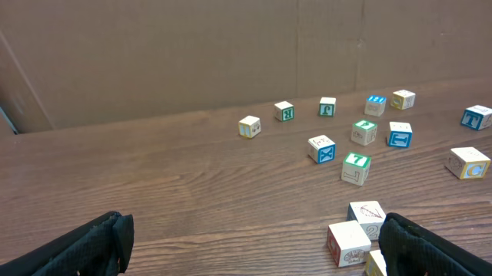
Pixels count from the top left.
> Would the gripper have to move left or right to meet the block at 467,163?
Right.
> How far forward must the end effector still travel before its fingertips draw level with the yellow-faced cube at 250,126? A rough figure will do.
35 cm.
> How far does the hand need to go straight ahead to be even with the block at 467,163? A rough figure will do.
20 cm.
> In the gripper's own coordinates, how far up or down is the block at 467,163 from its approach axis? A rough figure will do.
10 cm down.
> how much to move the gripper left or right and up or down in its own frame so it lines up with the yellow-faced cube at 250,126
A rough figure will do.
1 cm to the right, then 11 cm down.
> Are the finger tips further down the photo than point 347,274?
No.
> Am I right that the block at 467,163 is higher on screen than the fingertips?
Yes.
